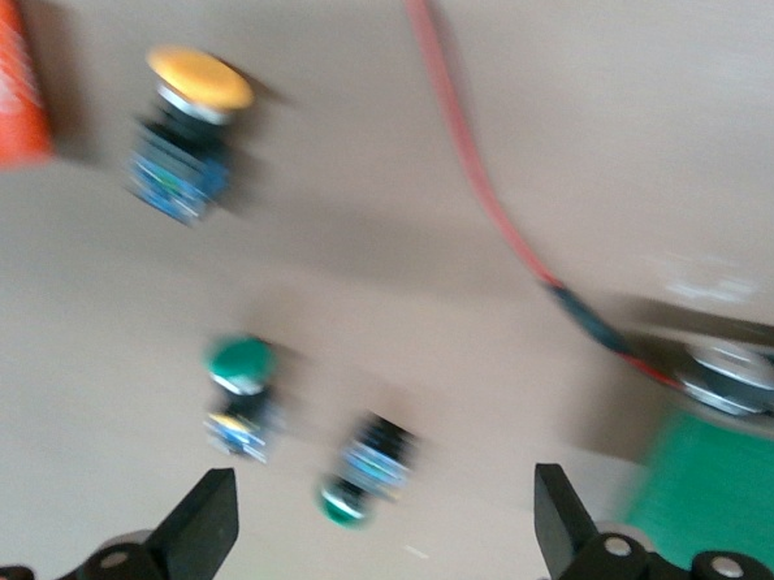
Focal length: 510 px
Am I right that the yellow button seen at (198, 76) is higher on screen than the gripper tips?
Yes.
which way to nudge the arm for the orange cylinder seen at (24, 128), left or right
Left.
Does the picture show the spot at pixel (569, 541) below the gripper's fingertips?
Yes.
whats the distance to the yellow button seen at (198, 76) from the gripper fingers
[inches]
7.7 in.
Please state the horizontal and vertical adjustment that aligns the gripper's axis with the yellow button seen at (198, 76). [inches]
Left: 3.6 in, up: 6.0 in.
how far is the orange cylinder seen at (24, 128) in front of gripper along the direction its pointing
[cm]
10.8 cm.
